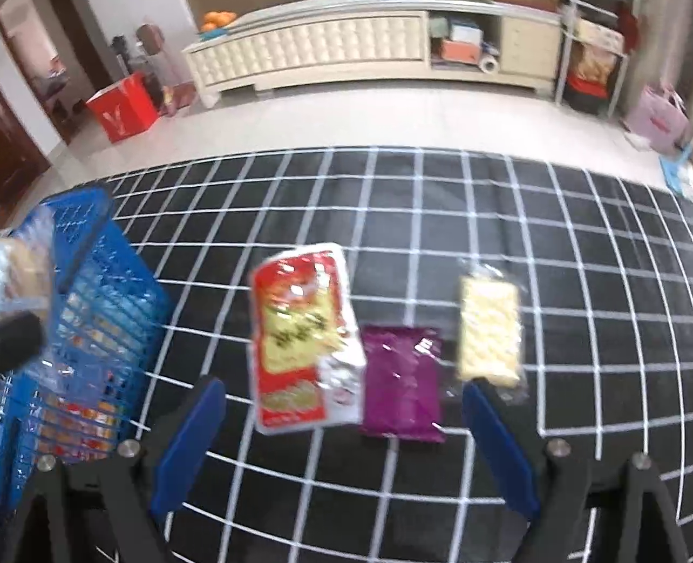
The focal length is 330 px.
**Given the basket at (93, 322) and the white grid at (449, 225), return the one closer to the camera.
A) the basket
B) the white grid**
A) the basket

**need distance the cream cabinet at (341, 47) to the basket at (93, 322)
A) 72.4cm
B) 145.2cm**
B) 145.2cm

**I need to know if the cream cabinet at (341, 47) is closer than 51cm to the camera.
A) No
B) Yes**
A) No

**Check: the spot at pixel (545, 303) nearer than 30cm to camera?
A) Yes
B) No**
A) Yes

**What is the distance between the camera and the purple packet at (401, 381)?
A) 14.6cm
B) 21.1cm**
B) 21.1cm

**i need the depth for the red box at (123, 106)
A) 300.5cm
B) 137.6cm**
B) 137.6cm

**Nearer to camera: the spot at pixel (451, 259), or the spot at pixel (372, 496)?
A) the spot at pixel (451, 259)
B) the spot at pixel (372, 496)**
B) the spot at pixel (372, 496)

